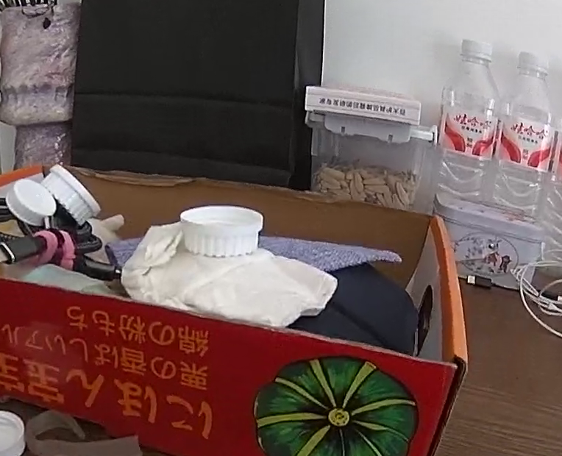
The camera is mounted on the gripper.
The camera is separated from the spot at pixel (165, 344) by 19.2 cm.
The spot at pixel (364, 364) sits 17.6 cm from the camera.
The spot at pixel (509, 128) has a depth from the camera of 52.3 cm.
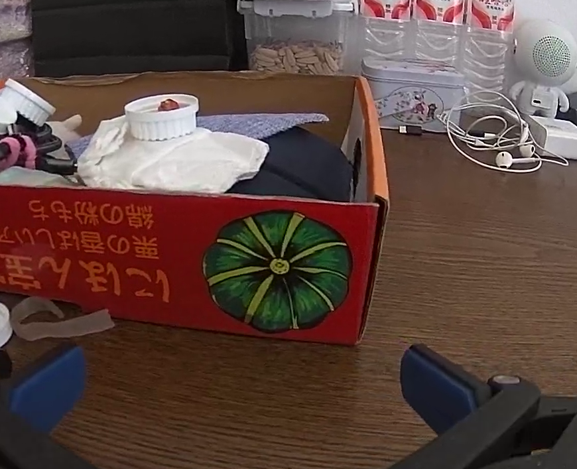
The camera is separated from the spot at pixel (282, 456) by 16.4 cm.
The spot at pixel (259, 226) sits 18.5 cm from the camera.
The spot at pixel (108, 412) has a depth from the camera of 17.5 cm.
